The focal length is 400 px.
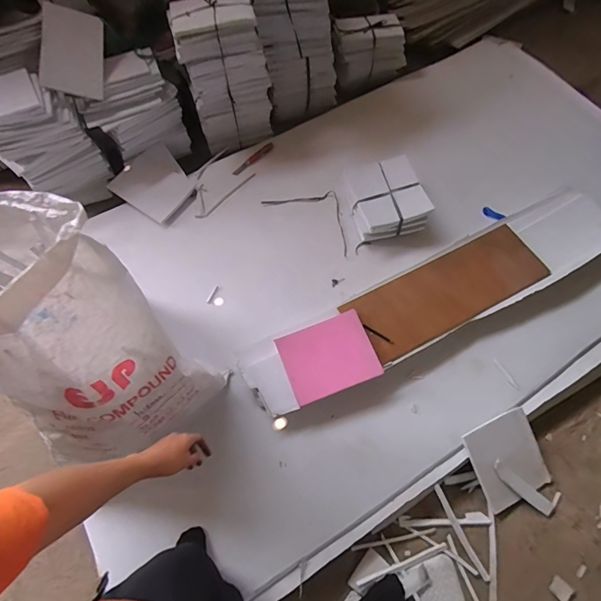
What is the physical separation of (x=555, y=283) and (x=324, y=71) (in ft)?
4.077

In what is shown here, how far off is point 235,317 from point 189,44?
0.954 m

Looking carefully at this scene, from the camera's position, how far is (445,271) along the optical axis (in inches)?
52.75

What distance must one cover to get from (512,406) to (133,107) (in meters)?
1.598

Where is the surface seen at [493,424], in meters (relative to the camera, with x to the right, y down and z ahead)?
(0.566, 0.364, 1.165)

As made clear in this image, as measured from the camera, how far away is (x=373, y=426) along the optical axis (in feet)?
3.842

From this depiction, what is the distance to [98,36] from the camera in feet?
4.497

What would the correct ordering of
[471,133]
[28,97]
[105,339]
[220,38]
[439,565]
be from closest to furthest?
[105,339] < [439,565] < [28,97] < [220,38] < [471,133]

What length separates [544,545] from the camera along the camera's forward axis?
3.622ft

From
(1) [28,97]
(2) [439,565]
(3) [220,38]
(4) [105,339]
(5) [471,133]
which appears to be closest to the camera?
(4) [105,339]

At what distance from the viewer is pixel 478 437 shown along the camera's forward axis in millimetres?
1152

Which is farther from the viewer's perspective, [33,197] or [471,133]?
[471,133]

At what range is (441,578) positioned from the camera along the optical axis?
1056 millimetres

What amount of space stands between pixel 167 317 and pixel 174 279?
0.129 meters

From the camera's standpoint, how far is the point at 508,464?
1.151 metres

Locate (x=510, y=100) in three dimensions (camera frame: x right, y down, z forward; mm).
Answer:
(905, -858, 1710)

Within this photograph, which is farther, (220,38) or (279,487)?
(220,38)

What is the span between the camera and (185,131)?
5.196 ft

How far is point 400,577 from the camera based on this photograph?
105.2cm

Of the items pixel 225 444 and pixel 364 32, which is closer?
pixel 225 444

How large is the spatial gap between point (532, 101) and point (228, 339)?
5.225 feet

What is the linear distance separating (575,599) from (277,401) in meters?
0.948

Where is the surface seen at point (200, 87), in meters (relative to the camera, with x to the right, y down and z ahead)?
(-0.368, -0.786, 1.470)
